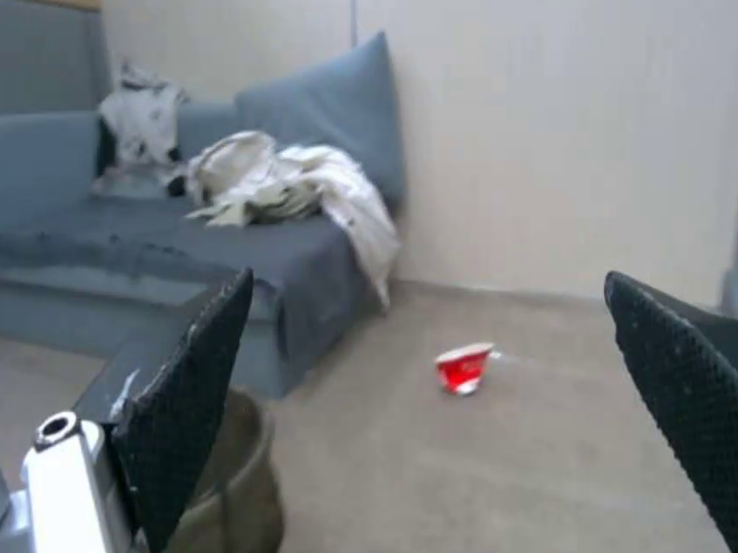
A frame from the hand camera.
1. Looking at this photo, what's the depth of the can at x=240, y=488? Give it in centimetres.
~48.8 centimetres
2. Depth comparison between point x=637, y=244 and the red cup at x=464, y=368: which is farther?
Point x=637, y=244
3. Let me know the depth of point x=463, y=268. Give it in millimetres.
~1625 millimetres
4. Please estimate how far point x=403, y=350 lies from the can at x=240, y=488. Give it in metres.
~0.826 metres
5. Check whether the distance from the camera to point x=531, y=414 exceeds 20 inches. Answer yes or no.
Yes
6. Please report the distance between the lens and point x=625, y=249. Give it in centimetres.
~141.1 centimetres
